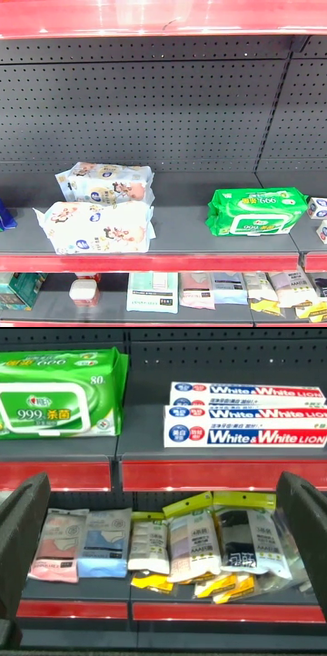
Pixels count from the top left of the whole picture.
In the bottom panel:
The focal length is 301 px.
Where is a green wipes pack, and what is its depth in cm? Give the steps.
Pixel: (44, 392)
Edges: (39, 351), (41, 436)
Size in the image = √((41 - 39)² + (436 - 351)²) = 85 px
Physical size ≈ 10.7 cm
Depth = focal length × physical size / size in the image = 301 × 10.7 / 85 = 37.9 cm
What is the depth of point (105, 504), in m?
0.838
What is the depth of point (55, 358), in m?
0.371
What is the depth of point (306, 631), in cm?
74.8
